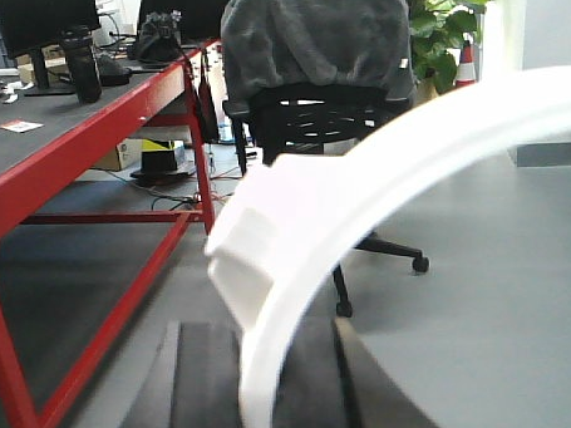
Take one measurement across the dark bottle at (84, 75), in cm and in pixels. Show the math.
Real size ≈ 20.2 cm
Endpoints: (71, 28), (92, 101)
Size in the image = √((92 − 71)² + (101 − 28)²) = 76 px
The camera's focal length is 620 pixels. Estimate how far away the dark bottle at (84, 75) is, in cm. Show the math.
Distance from the camera = focal length × real size / size in the image = 620 × 20.2 / 76 = 164.8 cm
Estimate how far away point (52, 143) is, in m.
1.428
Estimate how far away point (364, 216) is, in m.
0.087
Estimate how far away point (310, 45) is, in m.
2.094
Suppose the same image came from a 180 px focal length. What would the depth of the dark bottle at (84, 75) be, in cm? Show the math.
Distance from the camera = focal length × real size / size in the image = 180 × 20.2 / 76 = 47.8 cm
